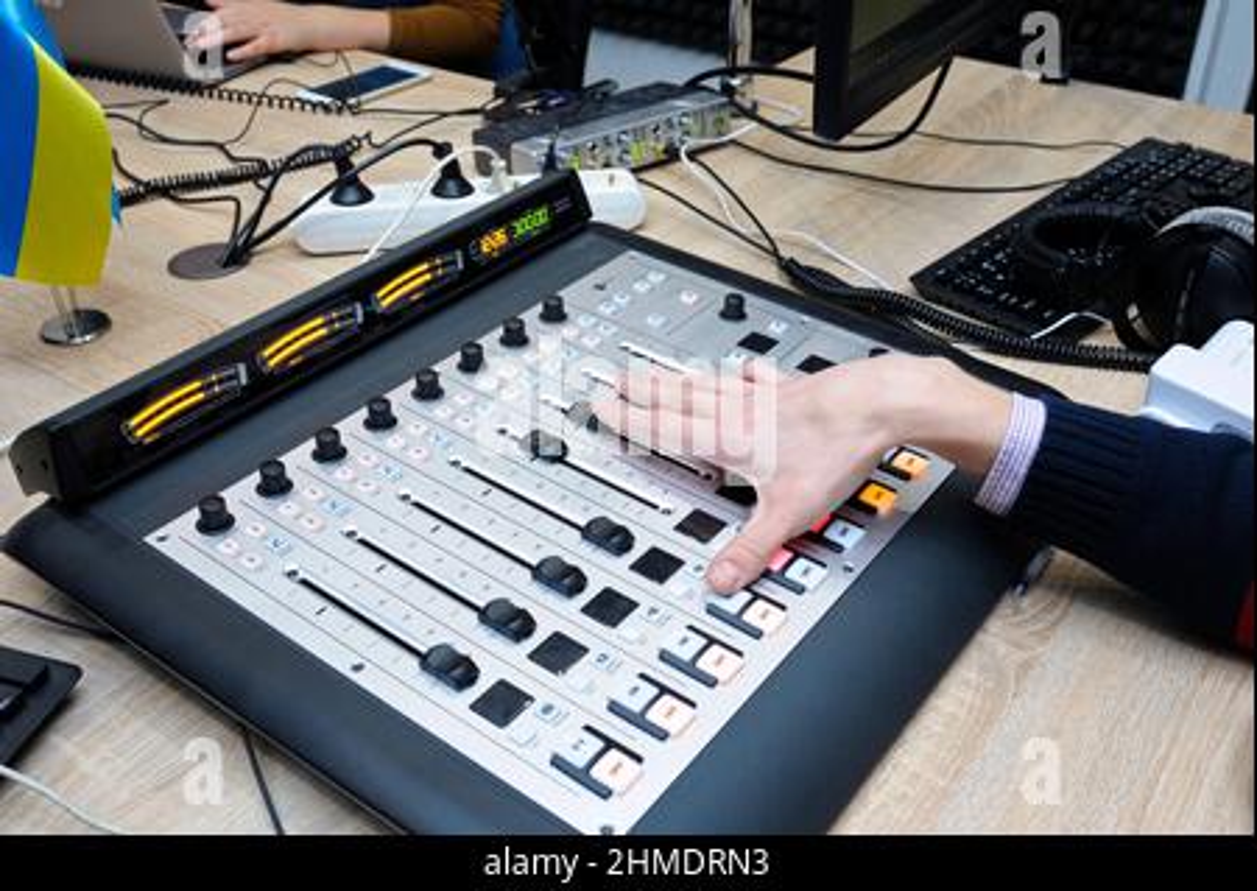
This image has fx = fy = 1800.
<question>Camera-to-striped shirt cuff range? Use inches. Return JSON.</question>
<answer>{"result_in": 41}</answer>
